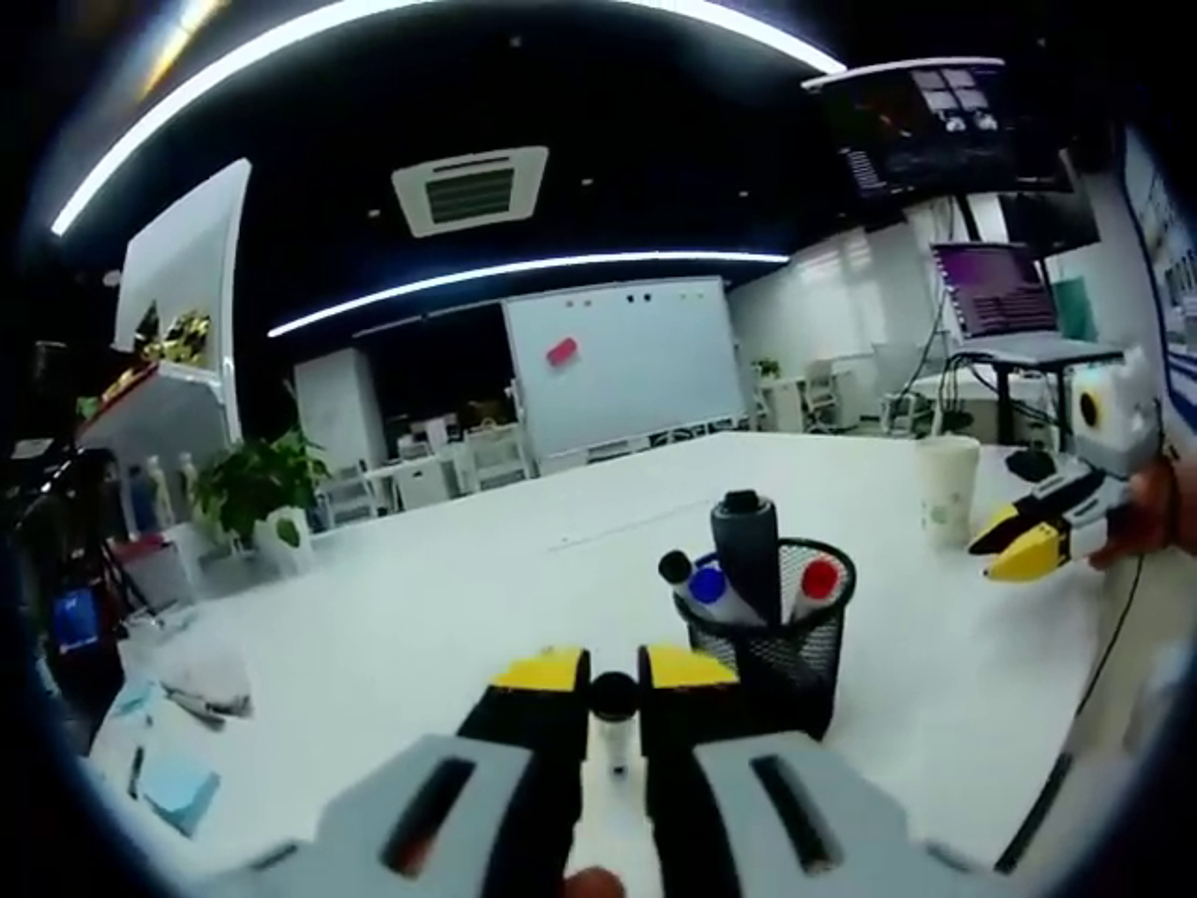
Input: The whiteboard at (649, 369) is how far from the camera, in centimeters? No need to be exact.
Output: 147 cm
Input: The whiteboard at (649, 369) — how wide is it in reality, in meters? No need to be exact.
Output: 0.58 m
